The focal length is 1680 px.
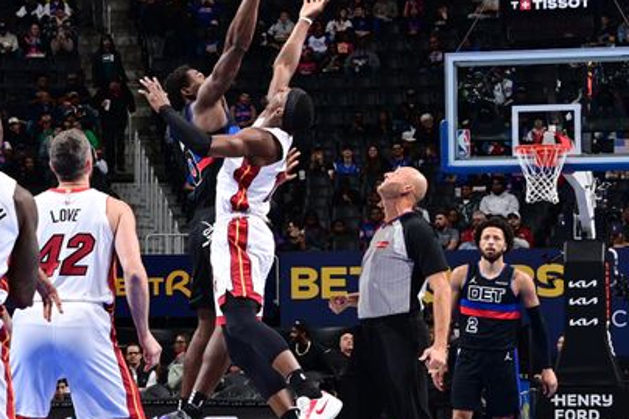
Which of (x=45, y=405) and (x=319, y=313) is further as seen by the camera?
(x=319, y=313)

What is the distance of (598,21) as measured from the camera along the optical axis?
66.2 feet

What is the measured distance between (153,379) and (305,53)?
11232 millimetres

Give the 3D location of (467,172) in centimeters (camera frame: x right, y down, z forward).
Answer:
(177, -43, 1954)

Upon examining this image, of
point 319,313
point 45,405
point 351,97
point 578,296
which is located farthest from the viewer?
point 351,97

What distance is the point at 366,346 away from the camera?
9936mm

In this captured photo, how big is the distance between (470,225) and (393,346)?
12.9 m

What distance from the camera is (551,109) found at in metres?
18.9

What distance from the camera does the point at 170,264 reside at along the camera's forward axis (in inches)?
875

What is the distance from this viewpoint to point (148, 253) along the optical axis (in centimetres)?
2307

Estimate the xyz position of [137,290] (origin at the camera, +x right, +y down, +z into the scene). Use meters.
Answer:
(-0.91, 0.42, 8.65)

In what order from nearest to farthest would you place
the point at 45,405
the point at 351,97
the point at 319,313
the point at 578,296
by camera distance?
the point at 45,405
the point at 578,296
the point at 319,313
the point at 351,97

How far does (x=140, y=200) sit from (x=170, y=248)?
2047mm

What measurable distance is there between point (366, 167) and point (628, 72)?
705 centimetres

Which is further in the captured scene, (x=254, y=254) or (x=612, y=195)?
(x=612, y=195)

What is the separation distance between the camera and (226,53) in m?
9.52

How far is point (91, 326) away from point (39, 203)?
731mm

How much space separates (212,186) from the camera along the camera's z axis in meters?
10.5

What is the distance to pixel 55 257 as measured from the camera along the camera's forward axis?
8.67 metres

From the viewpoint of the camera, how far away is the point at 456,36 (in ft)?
94.5

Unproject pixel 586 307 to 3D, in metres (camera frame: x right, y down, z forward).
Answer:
(2.55, 0.92, 15.90)

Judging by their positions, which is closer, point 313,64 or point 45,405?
point 45,405

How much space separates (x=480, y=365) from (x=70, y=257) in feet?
20.2
